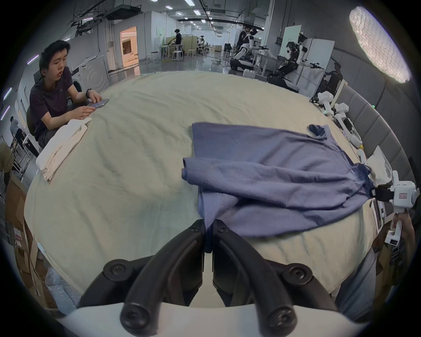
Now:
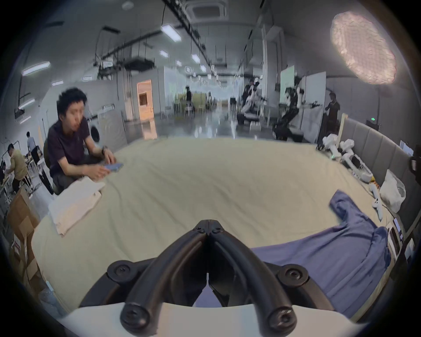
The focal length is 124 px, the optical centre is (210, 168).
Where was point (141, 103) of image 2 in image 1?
[125, 51]
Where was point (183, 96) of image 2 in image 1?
[172, 40]
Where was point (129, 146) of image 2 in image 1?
[114, 86]
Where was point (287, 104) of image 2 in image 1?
[287, 57]
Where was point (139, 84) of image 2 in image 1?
[123, 32]
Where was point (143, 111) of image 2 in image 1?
[126, 59]
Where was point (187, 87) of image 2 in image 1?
[177, 30]
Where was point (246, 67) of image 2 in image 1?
[247, 16]
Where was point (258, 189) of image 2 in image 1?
[248, 111]
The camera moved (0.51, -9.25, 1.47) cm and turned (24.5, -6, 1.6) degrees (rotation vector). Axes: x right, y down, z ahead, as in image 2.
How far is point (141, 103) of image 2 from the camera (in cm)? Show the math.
Match in image 1: (125, 51)
Lens distortion: too large to triangulate
Estimated depth ≈ 557.7 cm
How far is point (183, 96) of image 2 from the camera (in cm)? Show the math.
Match in image 1: (172, 40)
Lens distortion: too large to triangulate
Estimated depth ≈ 563.6 cm
